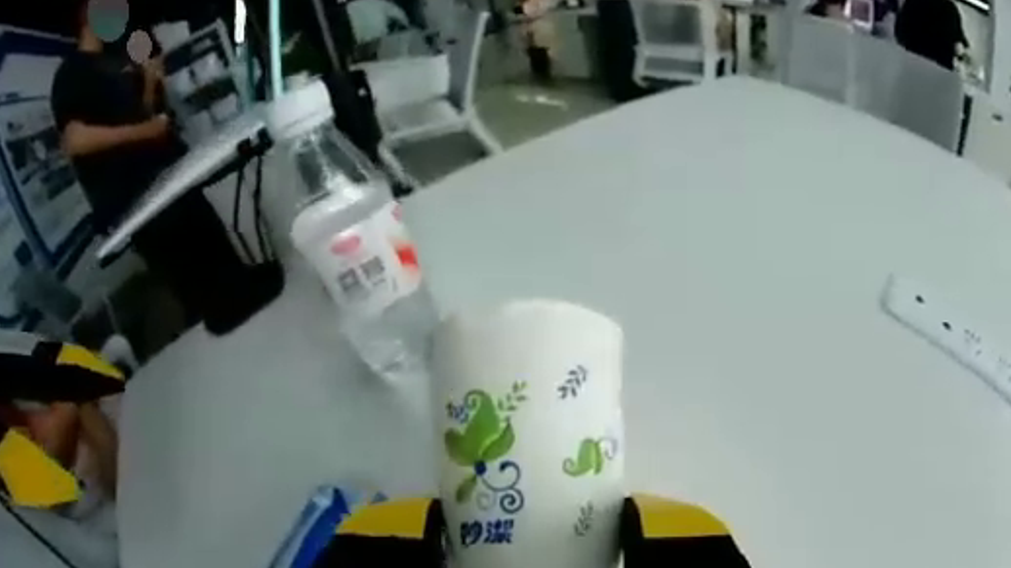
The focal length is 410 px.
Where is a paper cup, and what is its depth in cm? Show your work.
Pixel: (524, 373)
Edge pixels: (438, 447), (622, 445)
Size in the image = sqrt((622 - 438)^2 + (447 - 445)^2) = 184 px
Physical size ≈ 5.2 cm
Distance from the camera = focal length * physical size / size in the image = 410 * 5.2 / 184 = 11.6 cm
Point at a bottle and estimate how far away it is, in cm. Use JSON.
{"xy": [350, 233], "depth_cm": 17.2}
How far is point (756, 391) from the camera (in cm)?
19.7
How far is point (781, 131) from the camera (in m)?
0.449
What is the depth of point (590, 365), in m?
0.114
